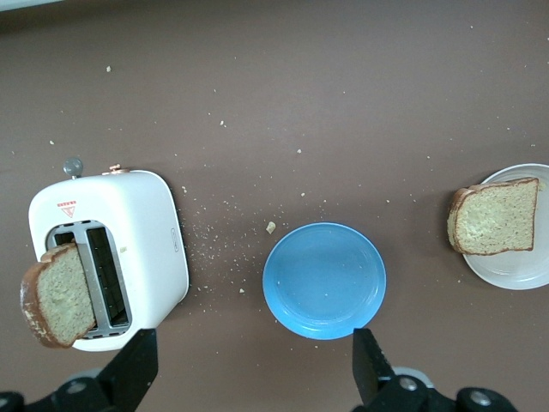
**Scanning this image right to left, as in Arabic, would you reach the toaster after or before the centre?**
after

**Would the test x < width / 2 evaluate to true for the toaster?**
yes

